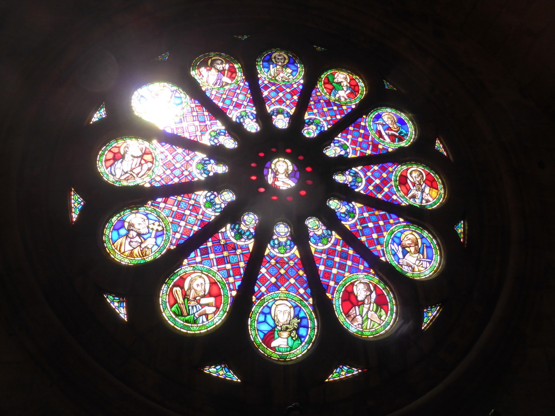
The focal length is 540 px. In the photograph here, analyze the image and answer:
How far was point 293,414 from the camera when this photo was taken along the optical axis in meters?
5.22

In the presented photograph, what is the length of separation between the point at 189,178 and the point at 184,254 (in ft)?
3.84

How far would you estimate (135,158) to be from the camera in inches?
280

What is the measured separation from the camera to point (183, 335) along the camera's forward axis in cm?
606

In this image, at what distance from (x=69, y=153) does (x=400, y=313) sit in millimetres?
4561

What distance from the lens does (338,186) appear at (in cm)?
744

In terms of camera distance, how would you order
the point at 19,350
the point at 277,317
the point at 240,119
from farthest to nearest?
the point at 240,119, the point at 277,317, the point at 19,350

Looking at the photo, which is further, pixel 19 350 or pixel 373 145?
pixel 373 145

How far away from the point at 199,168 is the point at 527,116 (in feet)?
15.9

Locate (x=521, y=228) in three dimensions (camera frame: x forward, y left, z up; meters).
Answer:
(7.13, -3.24, -0.28)

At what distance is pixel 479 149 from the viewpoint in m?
7.81

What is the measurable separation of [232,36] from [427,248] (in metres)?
4.33

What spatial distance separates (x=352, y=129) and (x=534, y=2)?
3078mm

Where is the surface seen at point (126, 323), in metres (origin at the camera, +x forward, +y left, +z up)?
(5.96, 1.68, -1.28)

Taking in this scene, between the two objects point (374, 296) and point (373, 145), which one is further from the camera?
point (373, 145)

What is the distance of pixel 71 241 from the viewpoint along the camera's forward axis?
6234mm

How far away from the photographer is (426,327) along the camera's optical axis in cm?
659

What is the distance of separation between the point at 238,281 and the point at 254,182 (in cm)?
144

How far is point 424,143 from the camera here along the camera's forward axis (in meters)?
7.90

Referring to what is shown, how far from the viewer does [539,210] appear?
23.9 ft

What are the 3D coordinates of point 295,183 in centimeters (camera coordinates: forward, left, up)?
(747, -25, 34)

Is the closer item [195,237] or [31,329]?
[31,329]

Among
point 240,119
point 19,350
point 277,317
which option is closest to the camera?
point 19,350
